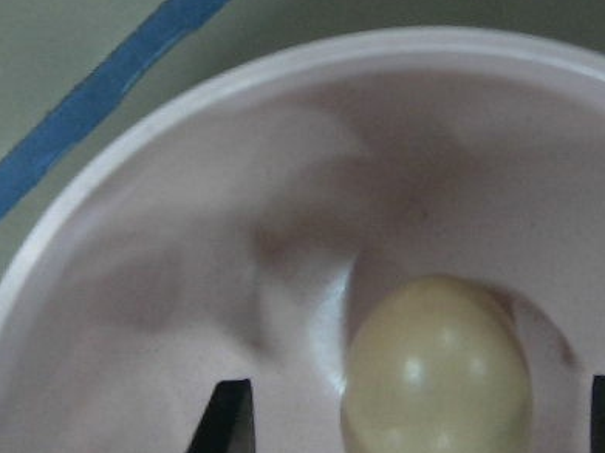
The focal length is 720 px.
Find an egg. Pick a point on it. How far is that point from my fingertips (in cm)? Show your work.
Where the fingertips would meet: pixel (418, 411), depth ~ 16.0 cm
Egg: pixel (437, 399), depth ~ 15.2 cm
Forward = object depth - fingertip depth = 15.2 - 16.0 = -0.8 cm
Right of the fingertips ~ 0.3 cm
Down from the fingertips ~ -0.5 cm
Straight-line distance = sqrt(forward**2 + right**2 + down**2) = sqrt((-0.8)**2 + 0.3**2 + (-0.5)**2) = 1.0 cm
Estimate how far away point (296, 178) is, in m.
0.156
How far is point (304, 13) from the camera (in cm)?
17.1
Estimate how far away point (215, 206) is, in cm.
14.5
